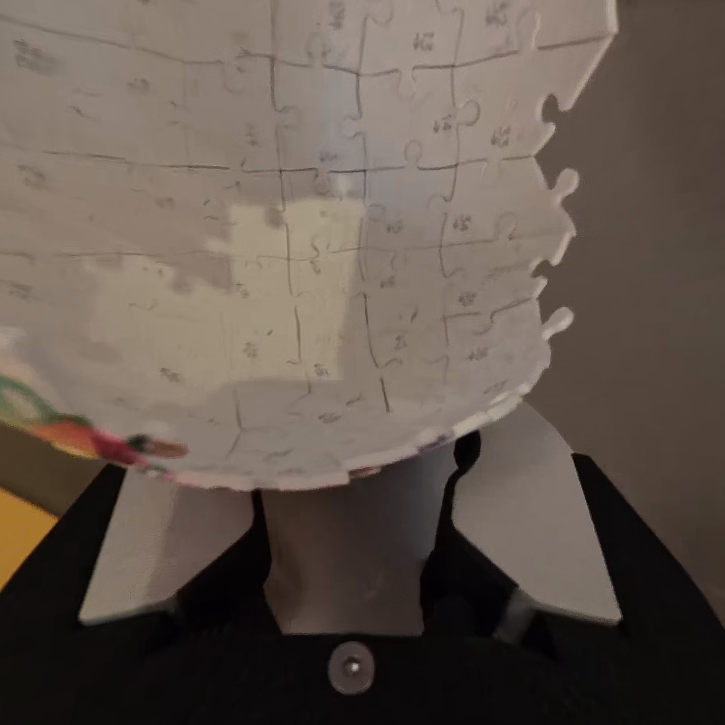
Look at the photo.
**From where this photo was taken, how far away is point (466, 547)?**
6.5cm

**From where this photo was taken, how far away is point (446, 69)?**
11.1cm

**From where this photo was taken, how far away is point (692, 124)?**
16.6cm

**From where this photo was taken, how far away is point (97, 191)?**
9.9cm

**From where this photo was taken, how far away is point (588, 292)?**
17.6cm

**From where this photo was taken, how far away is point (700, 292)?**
18.0cm

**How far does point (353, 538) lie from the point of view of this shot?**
19.0cm

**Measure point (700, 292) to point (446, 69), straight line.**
15.4cm

